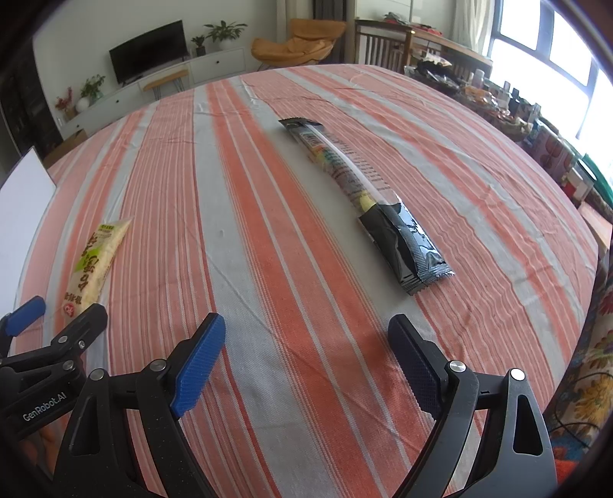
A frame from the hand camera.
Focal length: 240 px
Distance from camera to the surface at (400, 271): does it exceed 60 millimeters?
yes
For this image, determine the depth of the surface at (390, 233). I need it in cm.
13.6 centimeters or so.
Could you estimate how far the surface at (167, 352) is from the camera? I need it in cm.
11.0 centimeters or so.
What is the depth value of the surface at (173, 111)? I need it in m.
0.319 meters from the camera.
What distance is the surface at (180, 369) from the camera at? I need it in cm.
I'd estimate 6.8 centimeters.
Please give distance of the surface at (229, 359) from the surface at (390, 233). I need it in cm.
Roughly 11.7 centimeters in a straight line.
